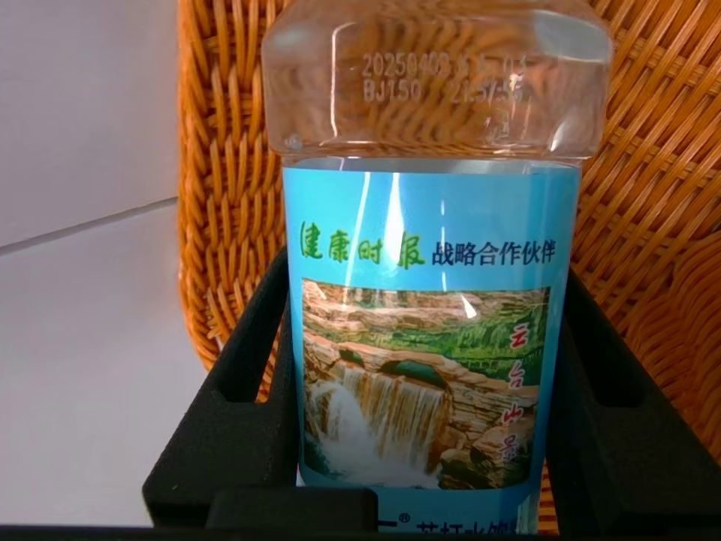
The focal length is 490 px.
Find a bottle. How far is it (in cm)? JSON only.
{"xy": [437, 95], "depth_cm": 7.6}
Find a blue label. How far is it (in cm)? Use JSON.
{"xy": [430, 250], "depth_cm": 7.8}
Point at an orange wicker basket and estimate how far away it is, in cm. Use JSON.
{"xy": [711, 239], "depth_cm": 14.6}
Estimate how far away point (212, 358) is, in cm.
23.5
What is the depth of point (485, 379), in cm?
8.3
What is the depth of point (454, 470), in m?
0.09
